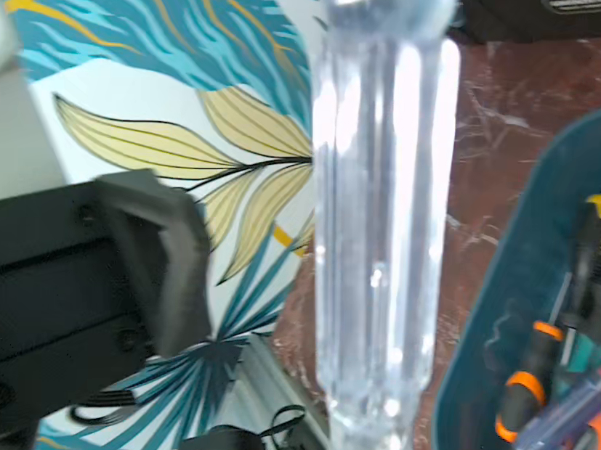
The spot at [137, 42] further away than the teal box at [464, 426]?
Yes
farther from camera: the spot at [79, 202] or the spot at [99, 0]?
The spot at [99, 0]
I'm trying to figure out if the spot at [14, 117] or the spot at [221, 43] is closer to the camera. Which?
The spot at [14, 117]
closer one? the spot at [474, 168] / the spot at [35, 335]
The spot at [35, 335]
